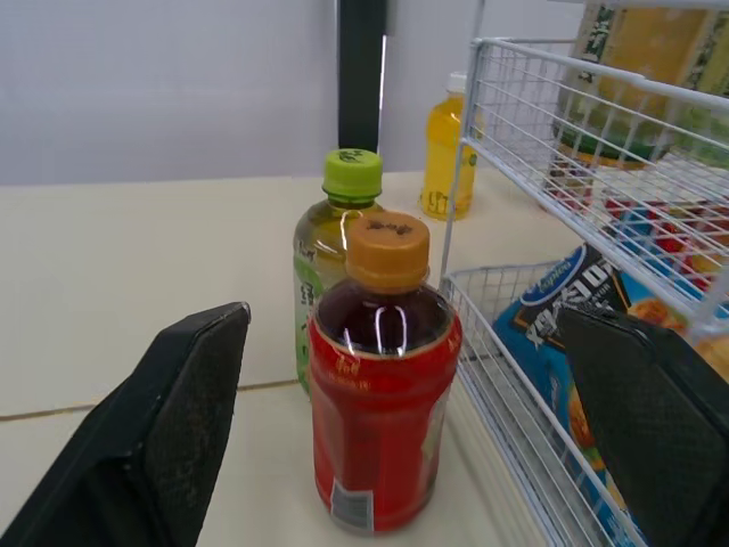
How wide should I open the fingers to get around the brown cap at (388, 244)? Answer in inches. Digits only.

1.1

How far does the camera sit from the yellow bottle at (444, 120)? Answer in inches. Digits only.

18.9

need distance the brown cap at (388, 244) to the yellow bottle at (444, 120)
Answer in inches. Digits only.

14.4

